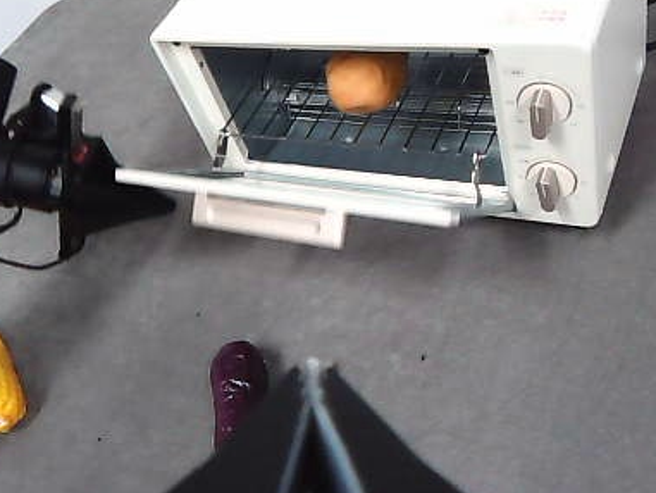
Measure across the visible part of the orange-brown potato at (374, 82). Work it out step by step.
Real span ≈ 6.1 cm
Edge pixels: (328, 82), (403, 82)
Apparent span = 403 - 328 = 75 px
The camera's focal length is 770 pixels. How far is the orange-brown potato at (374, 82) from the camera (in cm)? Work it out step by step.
Distance = focal length * real span / apparent span = 770 * 6.1 / 75 = 62.6 cm
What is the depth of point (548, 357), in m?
0.585
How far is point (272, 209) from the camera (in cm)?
67.7
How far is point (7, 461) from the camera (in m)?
0.657
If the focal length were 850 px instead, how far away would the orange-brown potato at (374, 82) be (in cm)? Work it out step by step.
Distance = focal length * real span / apparent span = 850 * 6.1 / 75 = 69.1 cm
